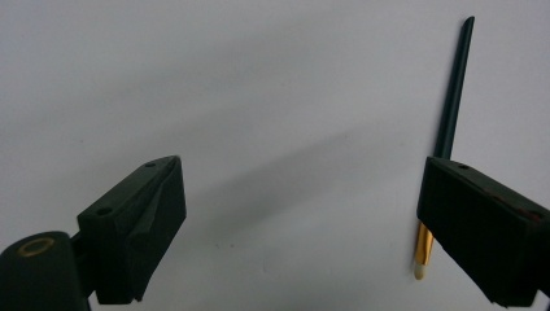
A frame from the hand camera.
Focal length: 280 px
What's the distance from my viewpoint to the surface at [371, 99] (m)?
0.159 m from the camera.
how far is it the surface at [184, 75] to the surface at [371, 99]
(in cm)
Looks like 10.4 cm.
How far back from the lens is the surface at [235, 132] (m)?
Somewhere near 0.150 m.
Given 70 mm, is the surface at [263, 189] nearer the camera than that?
No
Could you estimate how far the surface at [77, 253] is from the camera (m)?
Looks like 0.061 m.
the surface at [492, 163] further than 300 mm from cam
No
